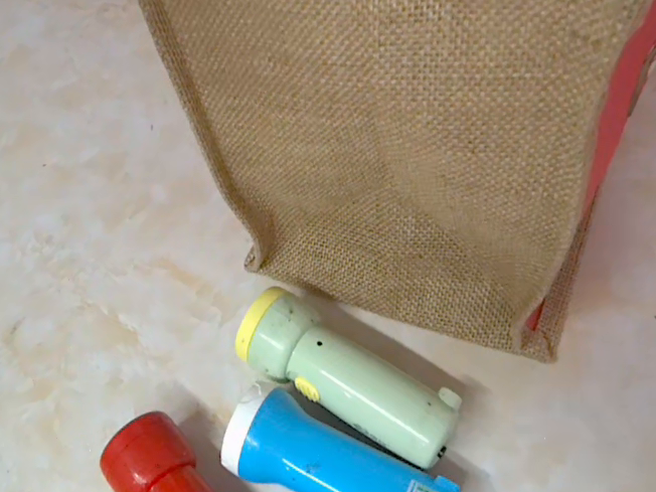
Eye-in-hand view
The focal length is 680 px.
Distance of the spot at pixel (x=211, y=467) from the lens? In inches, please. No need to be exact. Its depth is about 15 inches.
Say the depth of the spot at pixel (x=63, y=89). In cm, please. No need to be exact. Approximately 55 centimetres.
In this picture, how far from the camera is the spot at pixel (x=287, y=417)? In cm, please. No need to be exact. About 34 centimetres.
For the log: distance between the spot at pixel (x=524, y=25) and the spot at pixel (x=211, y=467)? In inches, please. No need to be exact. Straight line: 10 inches.
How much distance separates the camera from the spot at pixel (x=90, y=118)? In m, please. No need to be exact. Maybe 0.53 metres.
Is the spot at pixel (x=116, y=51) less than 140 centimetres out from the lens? Yes.
